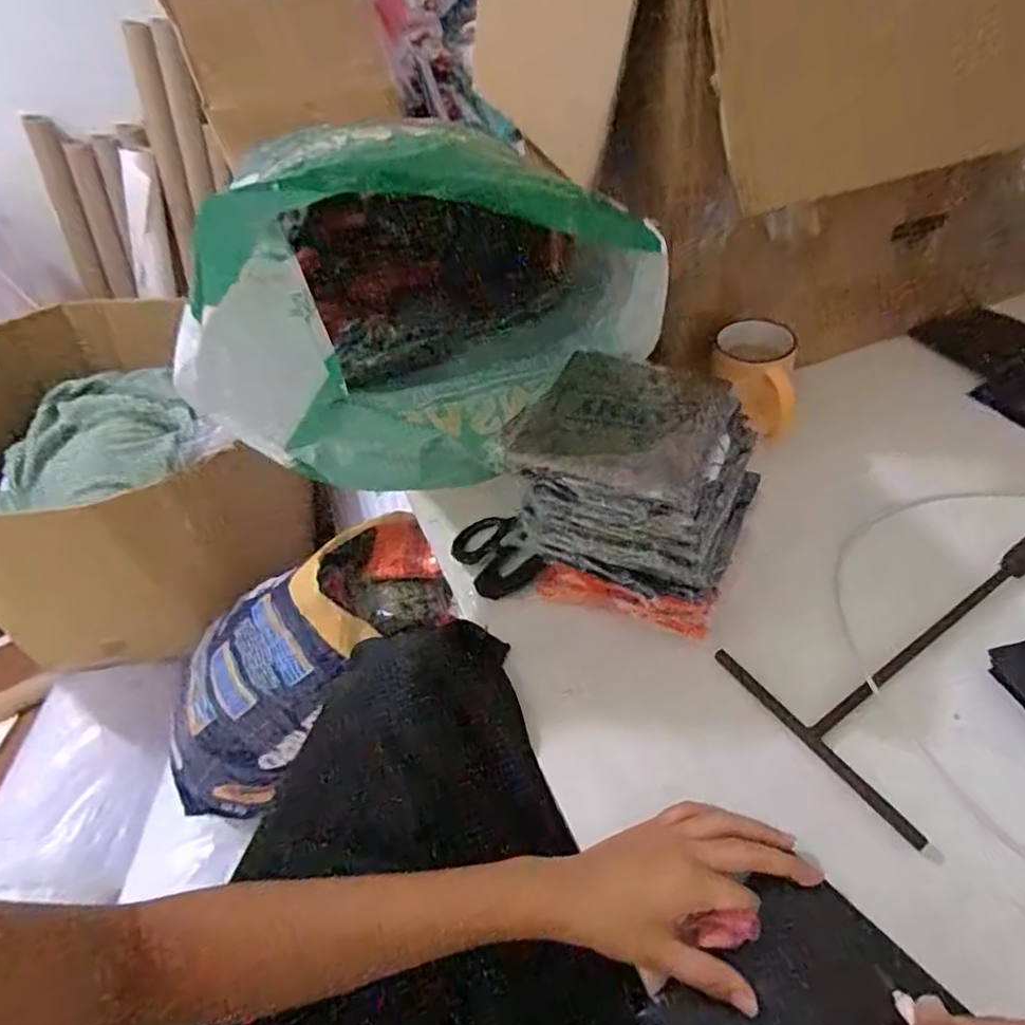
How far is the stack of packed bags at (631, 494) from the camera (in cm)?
49.9
